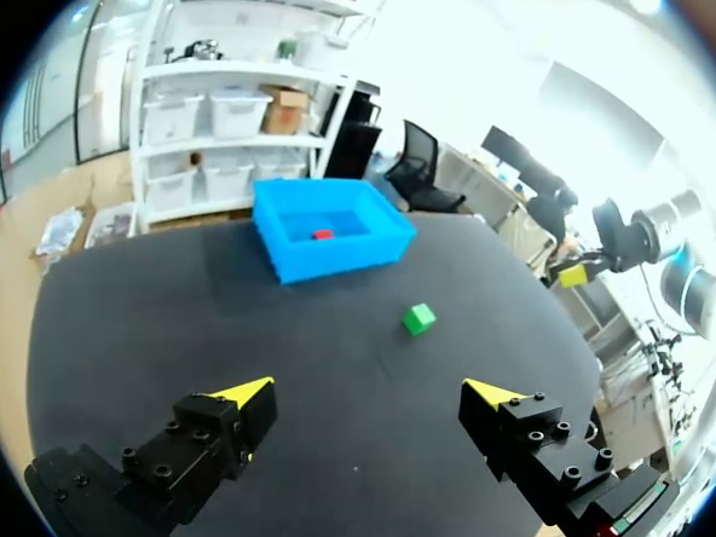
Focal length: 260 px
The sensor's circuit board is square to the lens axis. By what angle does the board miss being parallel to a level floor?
51°
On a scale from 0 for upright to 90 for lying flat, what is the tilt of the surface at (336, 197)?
4°
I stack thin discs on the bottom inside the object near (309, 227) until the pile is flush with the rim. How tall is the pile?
6.7 cm
